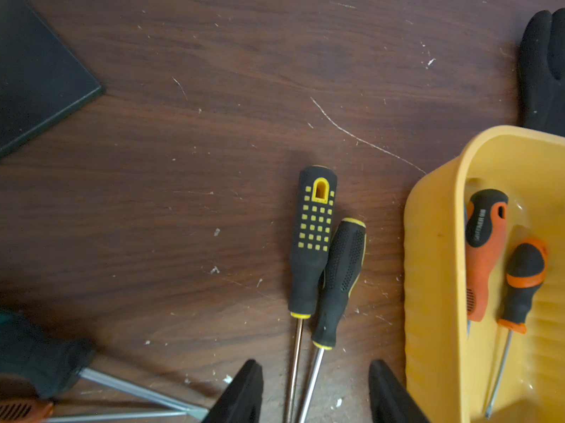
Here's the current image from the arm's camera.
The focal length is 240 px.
Query: Measured against the black-and-yellow screwdriver at 317,181, does the orange-and-black screwdriver at 487,206 sit left or right in the frame?
Result: right
Query: Does a forward move of 20 cm leave the gripper's fingertips short of the orange-and-black screwdriver at 487,206? (yes/no)
Result: no
Query: Should the gripper move down or up in the image to line up with the black-and-yellow screwdriver at 317,181?
Result: up
